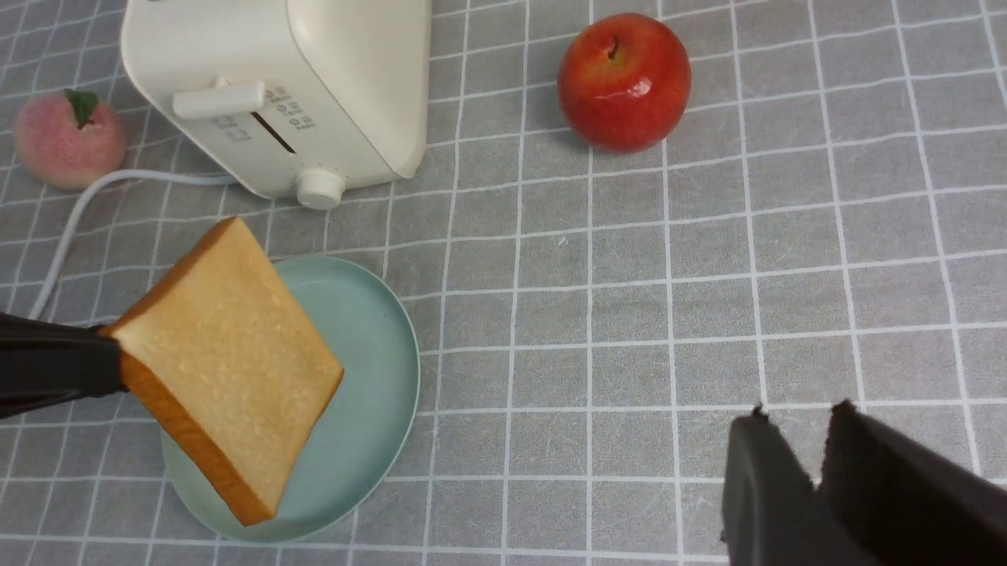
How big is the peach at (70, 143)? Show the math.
True size ≈ 7.5 cm
Edge pixels: (59, 92), (81, 188)
Size in pixels = sqrt((81 - 59)^2 + (188 - 92)^2) = 98 px
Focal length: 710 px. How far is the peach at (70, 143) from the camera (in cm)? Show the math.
Depth = focal length * true size / size in pixels = 710 * 7.5 / 98 = 54.3 cm
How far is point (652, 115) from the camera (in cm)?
42.0
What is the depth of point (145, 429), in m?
0.501
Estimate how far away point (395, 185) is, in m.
0.513
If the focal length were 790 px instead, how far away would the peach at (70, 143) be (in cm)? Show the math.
Depth = focal length * true size / size in pixels = 790 * 7.5 / 98 = 60.5 cm
